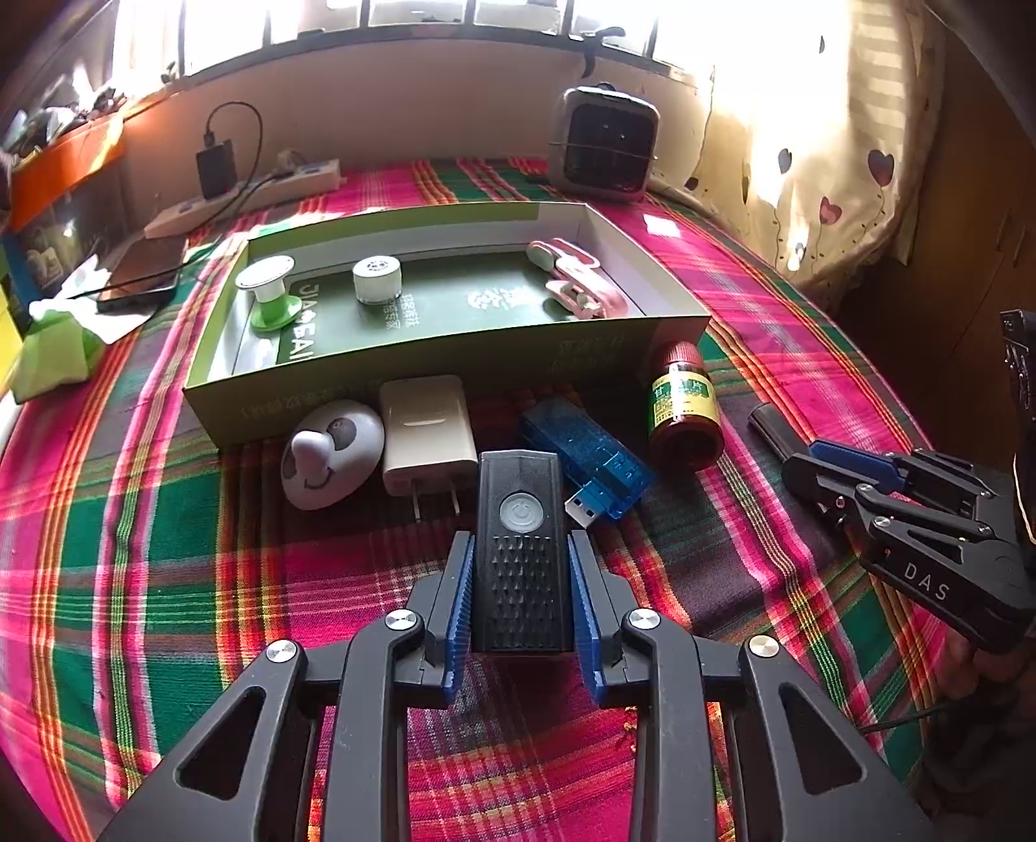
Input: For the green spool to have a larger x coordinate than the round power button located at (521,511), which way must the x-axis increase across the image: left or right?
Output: left
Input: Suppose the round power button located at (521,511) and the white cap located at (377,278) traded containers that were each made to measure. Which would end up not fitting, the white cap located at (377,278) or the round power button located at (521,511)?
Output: the white cap
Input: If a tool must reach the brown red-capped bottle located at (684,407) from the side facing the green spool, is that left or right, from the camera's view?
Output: left
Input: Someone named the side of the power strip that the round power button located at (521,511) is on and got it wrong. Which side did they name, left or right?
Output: left
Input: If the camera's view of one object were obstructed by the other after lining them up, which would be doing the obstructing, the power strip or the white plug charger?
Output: the white plug charger
